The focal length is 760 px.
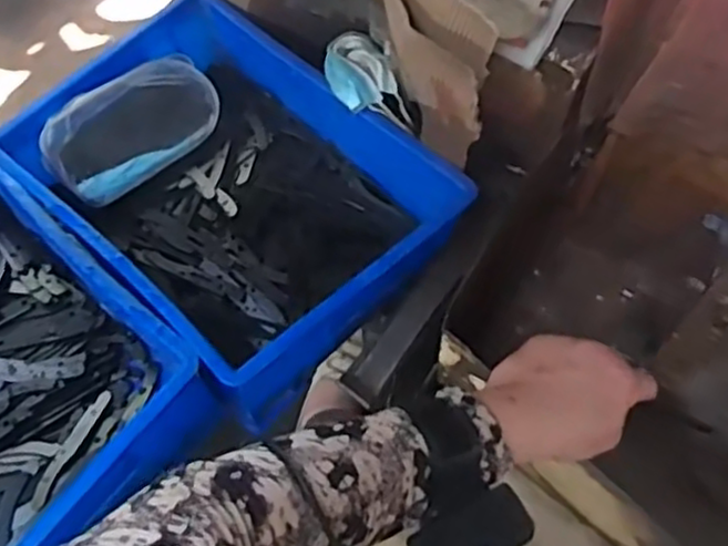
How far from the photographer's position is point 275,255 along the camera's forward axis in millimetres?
815

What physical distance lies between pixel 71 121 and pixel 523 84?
0.47 meters

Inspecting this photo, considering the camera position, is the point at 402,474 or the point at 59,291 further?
the point at 59,291

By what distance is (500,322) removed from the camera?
78.7cm

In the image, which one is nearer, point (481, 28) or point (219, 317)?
point (481, 28)

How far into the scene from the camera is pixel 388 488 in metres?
0.43

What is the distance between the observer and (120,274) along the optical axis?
68.0 centimetres

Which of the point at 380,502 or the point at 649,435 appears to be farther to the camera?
the point at 649,435

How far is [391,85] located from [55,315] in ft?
1.38

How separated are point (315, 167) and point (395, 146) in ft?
0.43

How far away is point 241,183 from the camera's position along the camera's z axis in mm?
841

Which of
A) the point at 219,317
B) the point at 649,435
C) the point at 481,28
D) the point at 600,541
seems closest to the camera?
the point at 481,28

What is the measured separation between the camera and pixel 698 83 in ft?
1.75

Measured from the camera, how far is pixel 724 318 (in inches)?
24.95

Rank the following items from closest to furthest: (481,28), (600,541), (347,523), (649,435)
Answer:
(347,523)
(481,28)
(600,541)
(649,435)

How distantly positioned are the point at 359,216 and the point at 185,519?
50.0 centimetres

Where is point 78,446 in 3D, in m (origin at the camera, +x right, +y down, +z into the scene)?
(-0.274, 0.164, 0.728)

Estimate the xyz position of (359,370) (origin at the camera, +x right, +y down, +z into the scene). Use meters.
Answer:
(-0.006, 0.090, 0.732)

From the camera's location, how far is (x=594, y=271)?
81.3 centimetres

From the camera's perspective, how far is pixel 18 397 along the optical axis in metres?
0.74

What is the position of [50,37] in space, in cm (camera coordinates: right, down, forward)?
(-76.6, -57.6, 175.2)

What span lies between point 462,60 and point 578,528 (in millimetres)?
377

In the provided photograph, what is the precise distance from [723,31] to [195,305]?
531 millimetres
